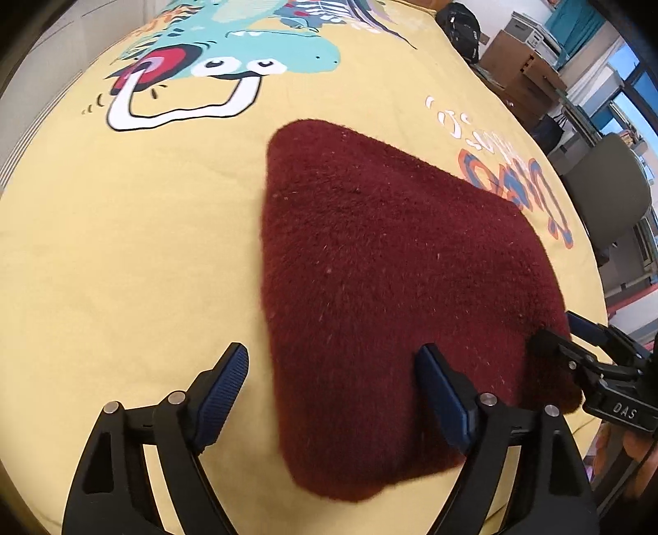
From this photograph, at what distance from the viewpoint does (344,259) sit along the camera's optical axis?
12.0cm

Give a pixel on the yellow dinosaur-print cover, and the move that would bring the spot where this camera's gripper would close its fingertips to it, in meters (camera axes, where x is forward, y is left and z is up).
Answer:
(123, 268), offset (0.028, 0.172, 0.042)

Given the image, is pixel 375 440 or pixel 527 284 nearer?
pixel 375 440

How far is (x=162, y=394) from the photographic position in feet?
0.462

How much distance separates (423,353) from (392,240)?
60 millimetres

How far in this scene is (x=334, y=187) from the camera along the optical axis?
129mm

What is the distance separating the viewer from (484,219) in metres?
0.167

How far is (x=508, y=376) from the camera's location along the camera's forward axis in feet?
0.424

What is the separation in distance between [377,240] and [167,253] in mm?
161

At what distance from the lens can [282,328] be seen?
115mm

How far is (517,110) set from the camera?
109.3 cm

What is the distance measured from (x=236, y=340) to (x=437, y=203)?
0.168 m

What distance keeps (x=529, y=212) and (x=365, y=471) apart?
428mm

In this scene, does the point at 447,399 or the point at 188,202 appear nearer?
the point at 447,399

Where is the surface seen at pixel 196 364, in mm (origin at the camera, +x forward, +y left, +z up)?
(154, 95, -62)

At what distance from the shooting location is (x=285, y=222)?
0.126m

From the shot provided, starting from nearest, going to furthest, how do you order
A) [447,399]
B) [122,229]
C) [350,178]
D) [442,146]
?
[447,399] < [350,178] < [122,229] < [442,146]

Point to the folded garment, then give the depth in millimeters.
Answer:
[395,296], 123 millimeters

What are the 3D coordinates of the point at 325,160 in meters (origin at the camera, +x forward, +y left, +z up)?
(0.134, 0.003, 0.067)
